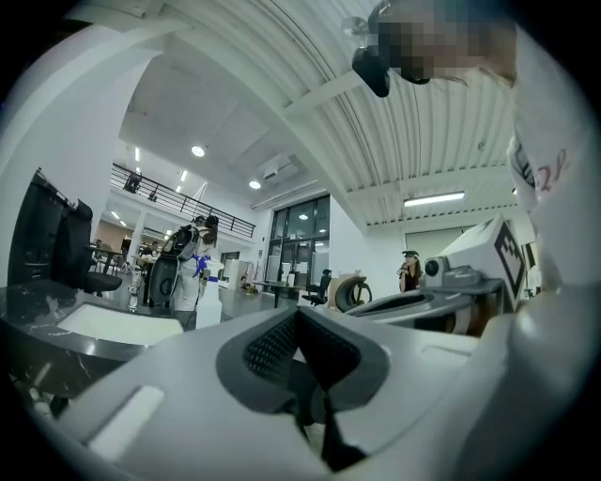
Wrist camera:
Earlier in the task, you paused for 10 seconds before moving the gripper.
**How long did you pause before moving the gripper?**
10 seconds

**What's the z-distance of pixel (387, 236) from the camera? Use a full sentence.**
As far as I can tell, pixel (387, 236) is 3.80 metres from the camera.

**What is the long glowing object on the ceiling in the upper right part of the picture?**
A ceiling light

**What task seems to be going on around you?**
People wearing head-mounted gear seem to be recording demonstrations with hand-held grippers.

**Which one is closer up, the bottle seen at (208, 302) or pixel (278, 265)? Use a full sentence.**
In the depth comparison of the bottle seen at (208, 302) and pixel (278, 265), the closer one is the bottle seen at (208, 302).

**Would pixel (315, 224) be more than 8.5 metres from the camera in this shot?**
no

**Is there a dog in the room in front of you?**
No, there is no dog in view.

